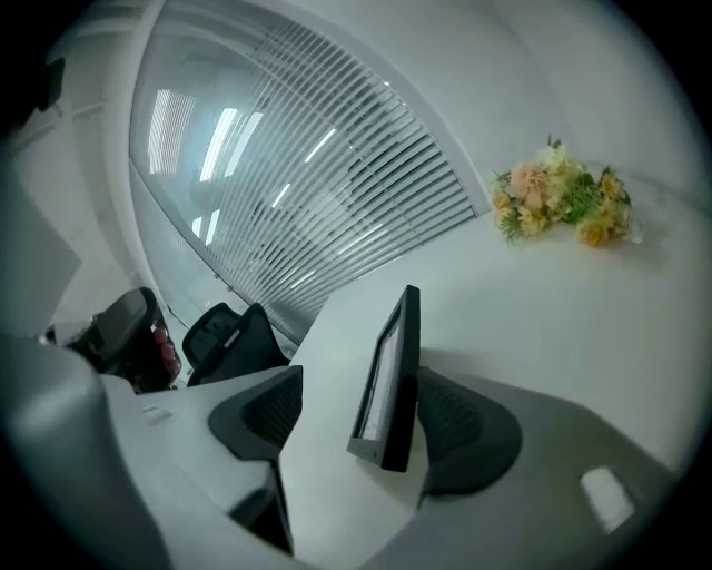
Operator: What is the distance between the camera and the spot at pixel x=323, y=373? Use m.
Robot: approximately 0.292 m
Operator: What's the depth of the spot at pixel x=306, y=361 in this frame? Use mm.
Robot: approximately 362 mm
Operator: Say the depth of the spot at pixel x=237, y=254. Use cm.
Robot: approximately 67.3 cm
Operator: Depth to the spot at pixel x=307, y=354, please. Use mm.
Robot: approximately 382 mm
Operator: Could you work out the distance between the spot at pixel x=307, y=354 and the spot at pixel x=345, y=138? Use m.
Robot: approximately 0.524 m
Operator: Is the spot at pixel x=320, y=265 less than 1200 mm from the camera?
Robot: yep
